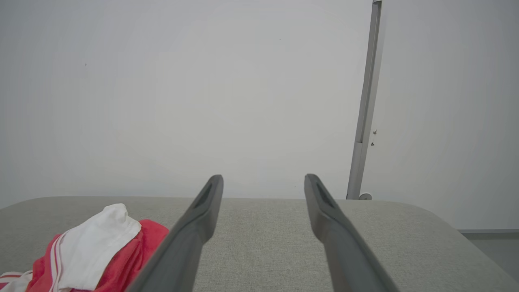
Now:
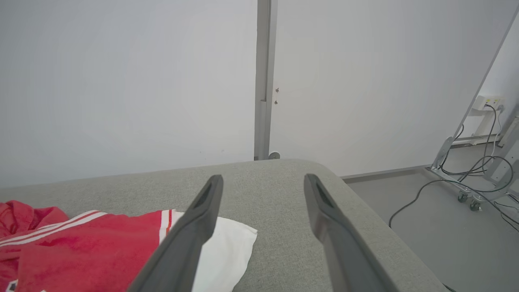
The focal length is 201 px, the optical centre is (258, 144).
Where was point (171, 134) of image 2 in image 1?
[273, 166]
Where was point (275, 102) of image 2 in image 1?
[371, 144]
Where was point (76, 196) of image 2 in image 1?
hidden
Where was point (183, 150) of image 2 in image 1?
[281, 182]
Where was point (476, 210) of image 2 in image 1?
out of view
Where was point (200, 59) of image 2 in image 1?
[308, 104]
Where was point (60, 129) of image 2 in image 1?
[193, 155]
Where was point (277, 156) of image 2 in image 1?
[369, 198]
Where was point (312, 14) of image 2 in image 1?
[415, 61]
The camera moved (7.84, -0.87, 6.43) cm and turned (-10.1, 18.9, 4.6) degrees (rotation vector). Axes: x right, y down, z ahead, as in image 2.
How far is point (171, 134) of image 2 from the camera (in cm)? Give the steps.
In image 1: (273, 166)
Lens distortion: small
Corrected for the turn = (273, 166) rotated by (10.1, -18.9, -4.6) degrees = (206, 132)
Disparity in x = 206 - 171 = 35 px
Pixels from centre = 206 - 258 = -52 px
Depth = (focal length * move right - pixels from centre * move ahead) / disparity = (201 * 7.84 - (-52) * 6.43) / 35 = (1575.84 - (-334.36)) / 35 = 1910.2 / 35 = 54.6 cm
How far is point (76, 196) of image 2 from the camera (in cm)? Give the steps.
In image 1: hidden, so can't triangulate
Depth ~ 32.9 cm
